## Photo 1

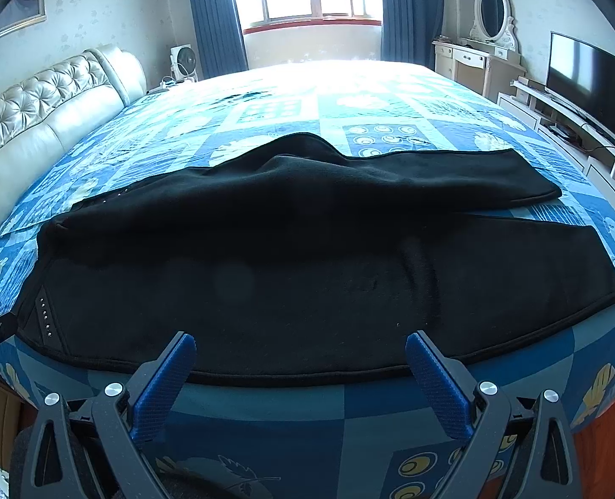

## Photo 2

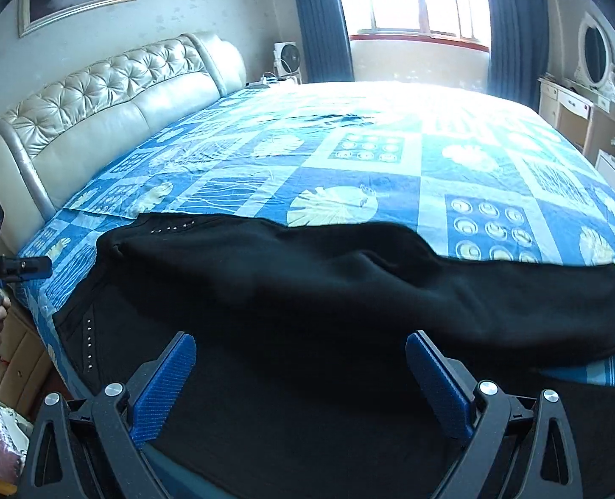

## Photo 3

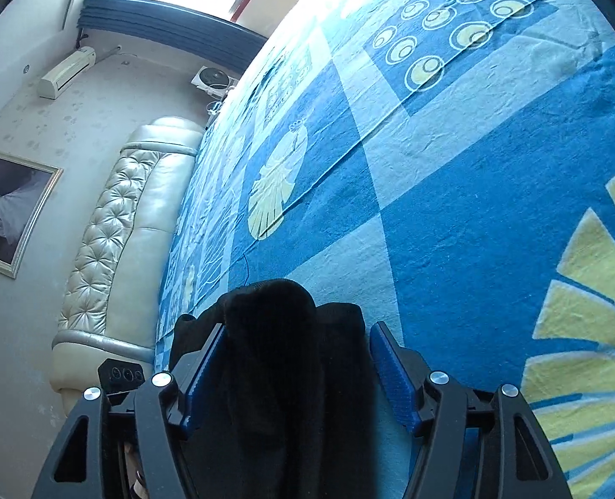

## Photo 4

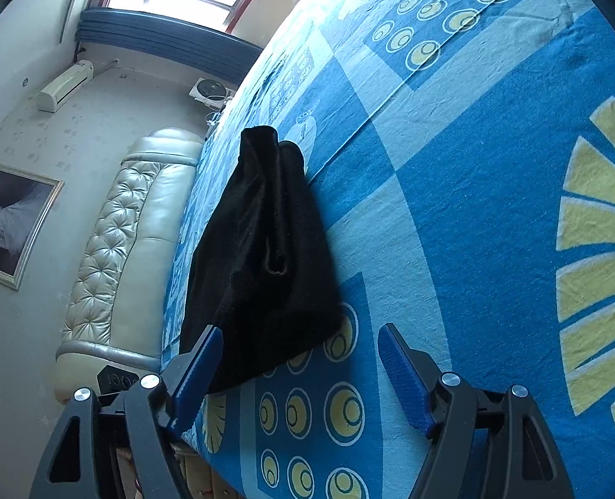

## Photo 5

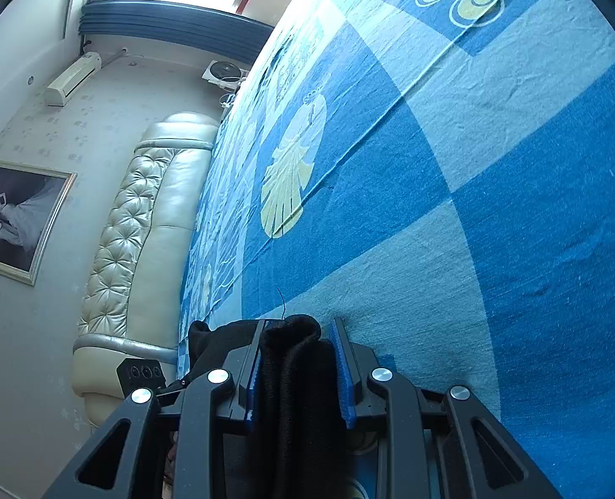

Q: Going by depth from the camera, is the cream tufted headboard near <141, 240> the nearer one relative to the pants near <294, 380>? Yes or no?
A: no
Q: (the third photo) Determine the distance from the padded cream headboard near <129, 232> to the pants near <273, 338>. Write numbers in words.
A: one hundred thirty-seven centimetres
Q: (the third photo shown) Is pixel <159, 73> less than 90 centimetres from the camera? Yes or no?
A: no
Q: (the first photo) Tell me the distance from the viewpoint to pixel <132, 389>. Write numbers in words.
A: six centimetres
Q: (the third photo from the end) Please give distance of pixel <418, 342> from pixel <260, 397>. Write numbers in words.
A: nine centimetres
